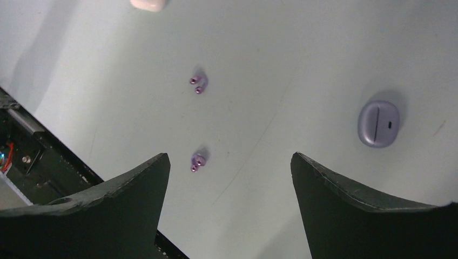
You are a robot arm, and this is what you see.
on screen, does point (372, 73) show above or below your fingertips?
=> above
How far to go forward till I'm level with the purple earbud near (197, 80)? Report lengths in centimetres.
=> approx. 21.8 centimetres
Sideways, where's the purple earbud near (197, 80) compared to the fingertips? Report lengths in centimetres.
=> left: 5.3 centimetres
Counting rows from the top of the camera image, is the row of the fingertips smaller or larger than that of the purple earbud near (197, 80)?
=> larger
